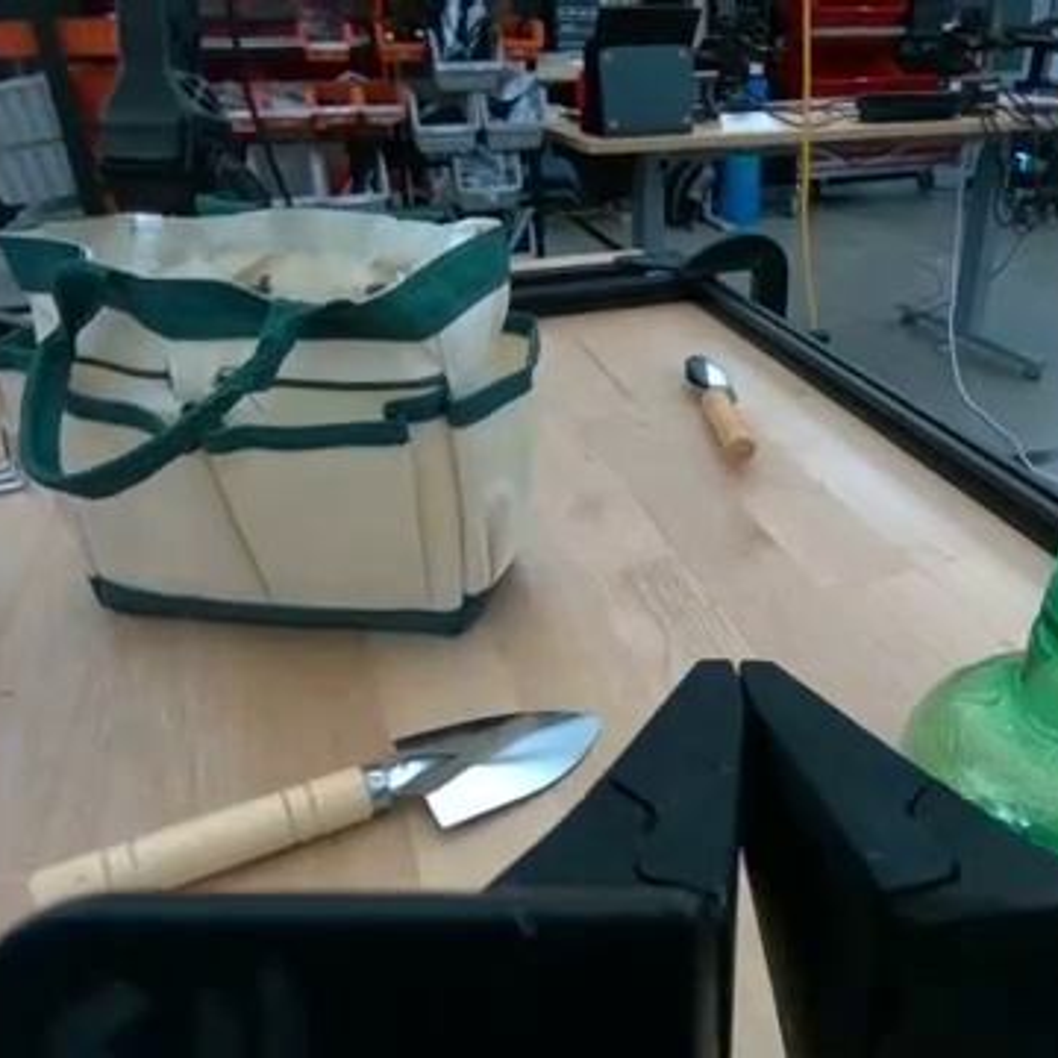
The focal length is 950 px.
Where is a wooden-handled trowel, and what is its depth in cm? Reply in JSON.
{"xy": [471, 765], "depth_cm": 31.3}
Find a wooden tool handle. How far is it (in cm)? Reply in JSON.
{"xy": [204, 847], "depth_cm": 27.3}
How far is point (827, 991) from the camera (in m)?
0.07
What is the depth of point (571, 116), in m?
2.32
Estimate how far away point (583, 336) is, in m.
0.72
